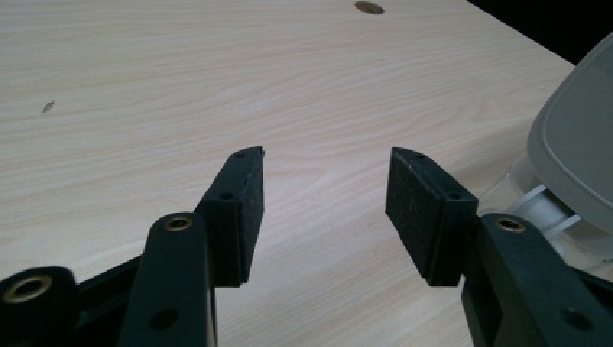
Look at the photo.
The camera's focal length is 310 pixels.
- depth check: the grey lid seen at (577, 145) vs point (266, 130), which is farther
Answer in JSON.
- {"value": "point (266, 130)"}
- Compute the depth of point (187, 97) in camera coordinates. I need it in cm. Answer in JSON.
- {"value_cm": 29.5}
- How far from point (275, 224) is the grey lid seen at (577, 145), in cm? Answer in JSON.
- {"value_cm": 17.3}
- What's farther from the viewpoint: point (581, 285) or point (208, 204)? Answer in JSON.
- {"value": "point (208, 204)"}
